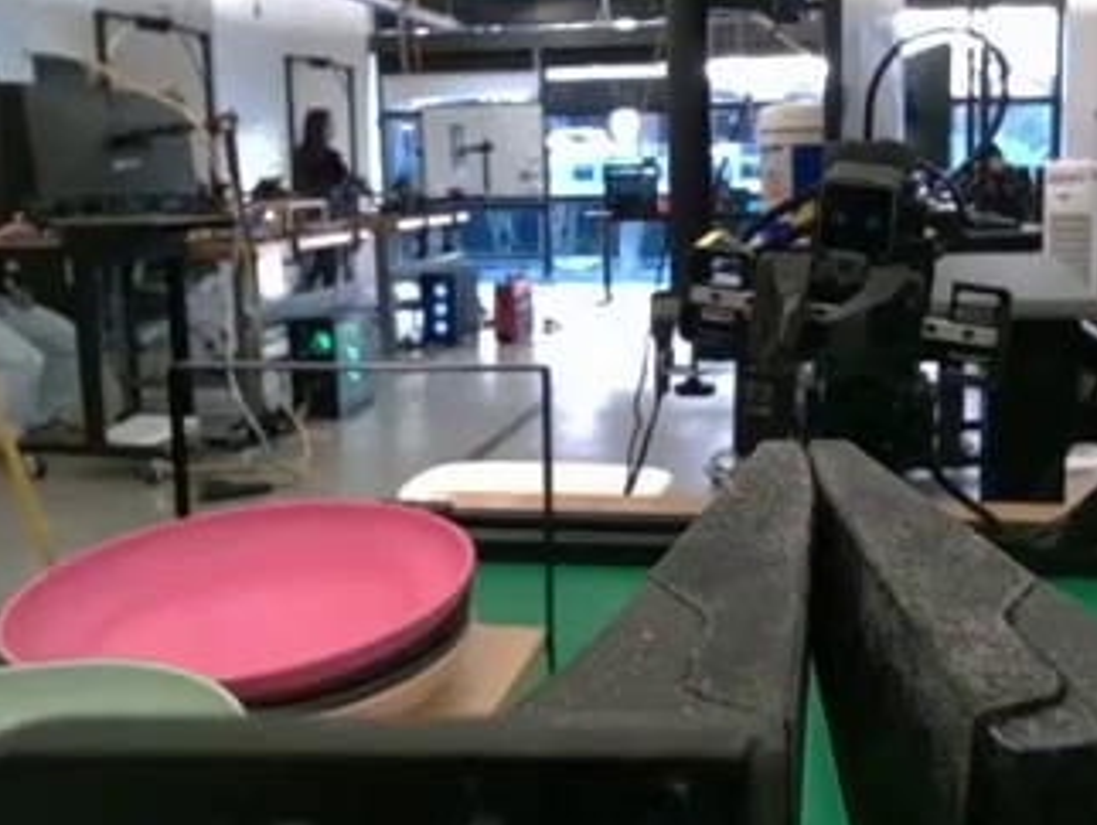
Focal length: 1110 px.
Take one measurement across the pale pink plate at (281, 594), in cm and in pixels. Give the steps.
Physical size ~ 18.7 cm
Edges: (11, 601), (461, 601)
Size in pixels = 461 - 11 = 450 px
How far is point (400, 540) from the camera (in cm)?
54.1
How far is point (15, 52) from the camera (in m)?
5.321
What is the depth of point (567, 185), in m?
5.448
